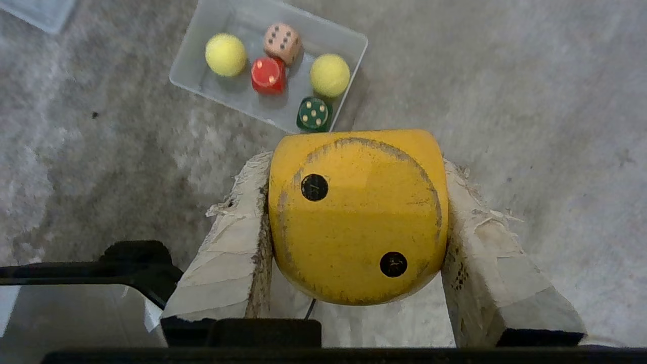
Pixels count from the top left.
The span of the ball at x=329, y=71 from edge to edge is 6 centimetres.
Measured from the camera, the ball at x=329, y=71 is 50 centimetres away.
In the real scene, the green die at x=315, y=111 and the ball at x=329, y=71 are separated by 7 centimetres, point to point.
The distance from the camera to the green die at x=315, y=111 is 51 centimetres.
